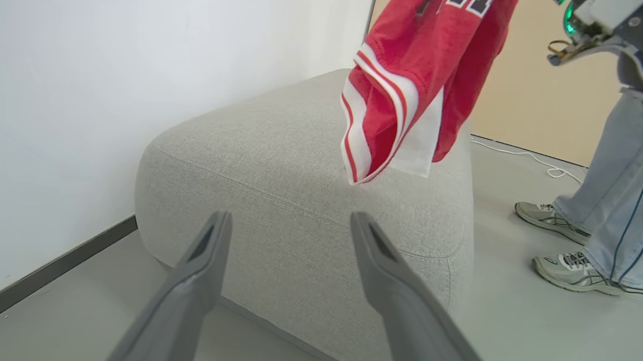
Tell me how far into the scene the spot at pixel (x=545, y=234) sits, measured from the camera. Use meters. Just the number.
=> 1.117
Is distance camera to the jersey at (x=426, y=69) smaller than 0.5 metres? Reply YES or NO.
=> YES
How much more remote from the camera is the spot at pixel (x=110, y=13) than the spot at pixel (x=463, y=297) (meters)? Just the number.
=> 0.132
How far off is the seat at (x=284, y=168) from whoever took this picture (meters)? Just the number.
=> 0.442
How far do you reckon the jersey at (x=426, y=69) is from the seat at (x=284, y=168) (meters)? Just the number.
=> 0.268
Distance of the spot at pixel (x=545, y=234) relative to the spot at pixel (x=223, y=340) (meters)? Just the number.
=> 1.154
How do the spot at pixel (x=31, y=274) and the spot at pixel (x=118, y=203) compare, which is closer to the camera?
=> spot at pixel (x=31, y=274)
Is it the spot at pixel (x=233, y=203) or the spot at pixel (x=223, y=340) that's closer to the camera?
=> spot at pixel (x=233, y=203)
